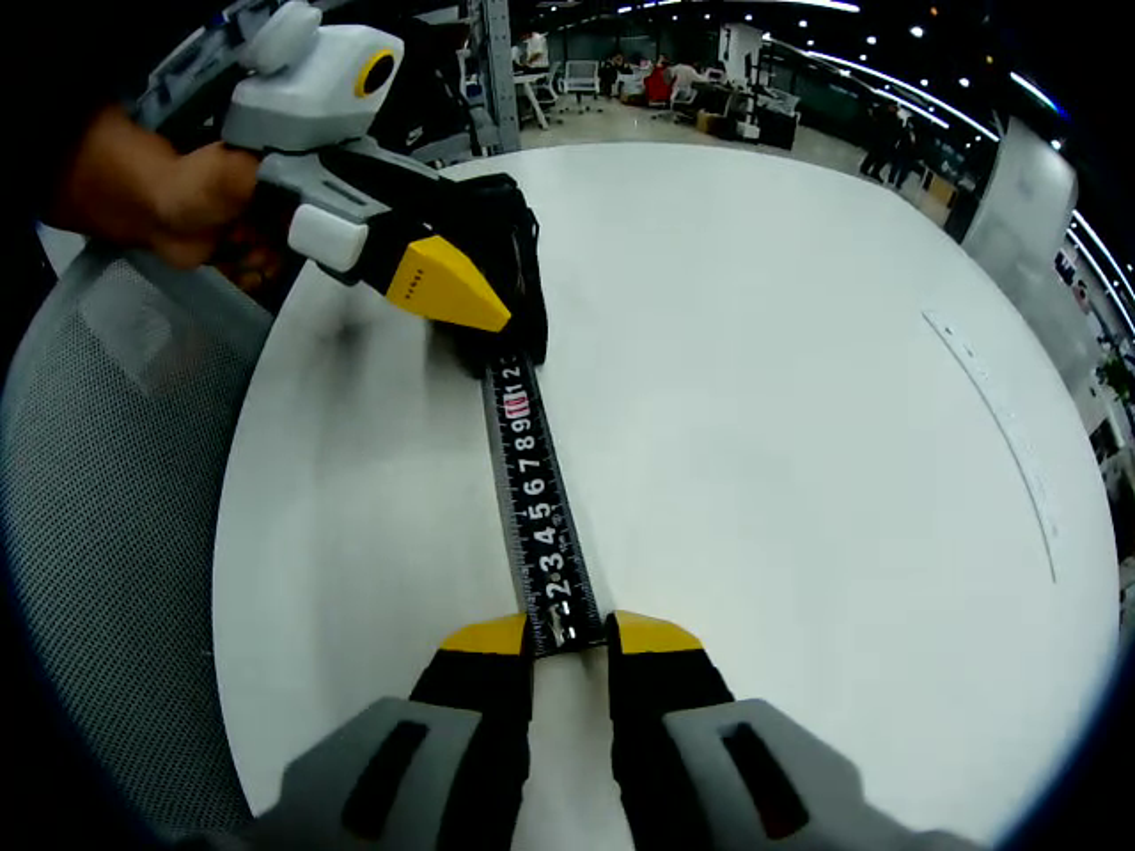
the tape measure width (real) = 2.4 cm.
